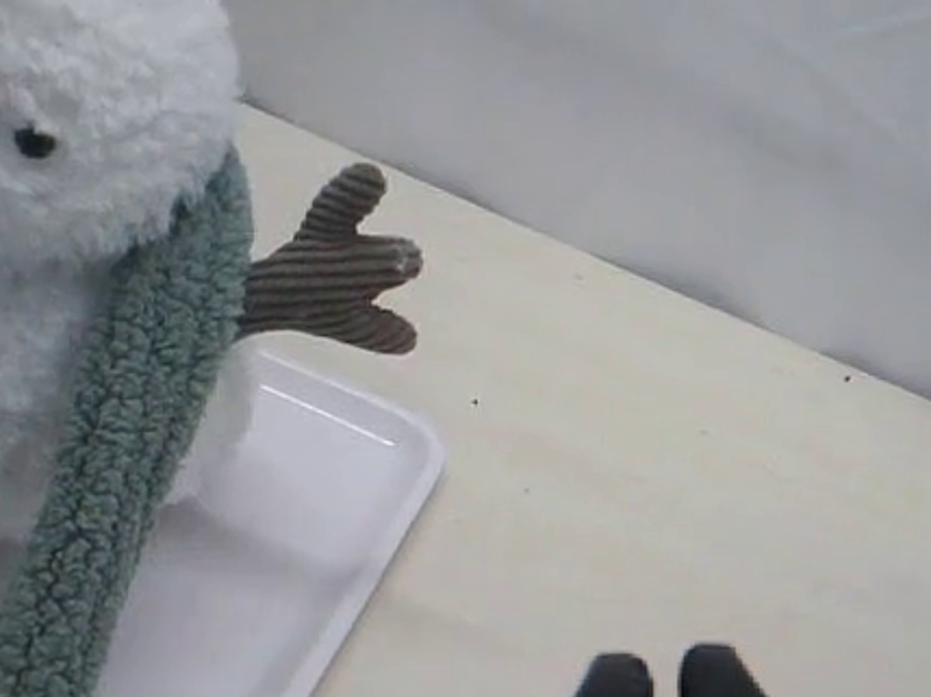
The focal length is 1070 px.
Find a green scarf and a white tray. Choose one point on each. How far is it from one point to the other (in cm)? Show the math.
Green scarf: pixel (155, 348), depth ≈ 27.4 cm
White tray: pixel (261, 574), depth ≈ 36.8 cm
Difference across the image ≈ 6.6 cm
Depth difference = 36.8 - 27.4 = 9.4 cm
Straight-line distance = √(difference across the image² + depth difference²) = √(6.6² + 9.4²) = 11.5 cm
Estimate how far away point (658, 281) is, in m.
0.71
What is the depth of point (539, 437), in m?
0.51
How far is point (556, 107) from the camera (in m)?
0.66
